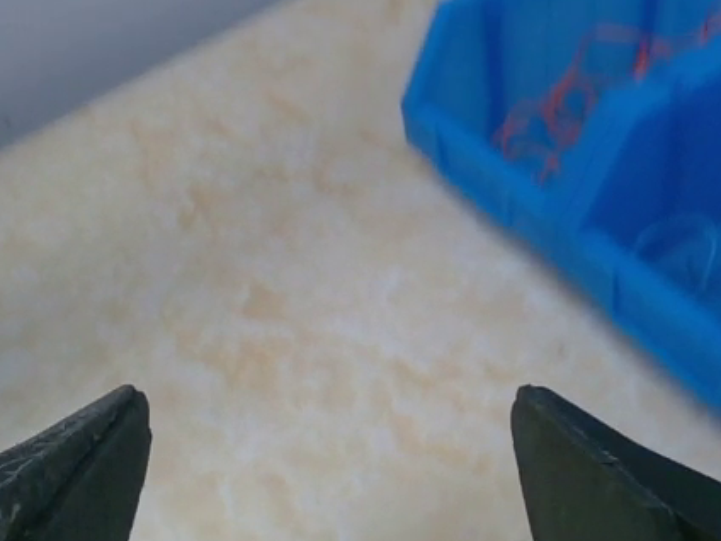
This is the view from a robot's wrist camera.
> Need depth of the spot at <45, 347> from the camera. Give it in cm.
around 45.5 cm
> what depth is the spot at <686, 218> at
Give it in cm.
around 41.3 cm
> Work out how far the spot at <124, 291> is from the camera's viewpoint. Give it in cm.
around 47.8 cm
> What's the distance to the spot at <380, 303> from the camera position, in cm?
around 43.6 cm
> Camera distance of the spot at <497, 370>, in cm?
around 38.9 cm
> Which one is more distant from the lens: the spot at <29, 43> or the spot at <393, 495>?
the spot at <29, 43>
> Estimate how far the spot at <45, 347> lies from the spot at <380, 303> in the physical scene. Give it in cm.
around 21.2 cm
